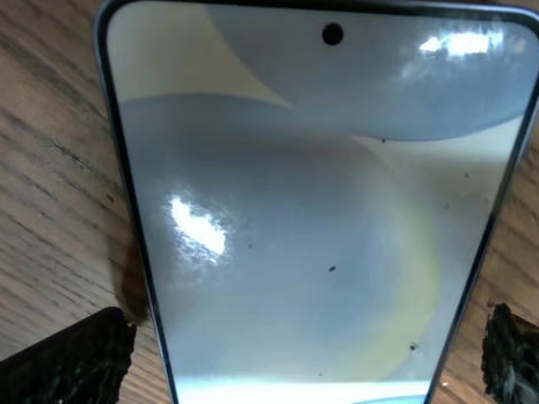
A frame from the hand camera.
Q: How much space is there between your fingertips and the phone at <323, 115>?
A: Around 5.6 cm to the phone at <323, 115>.
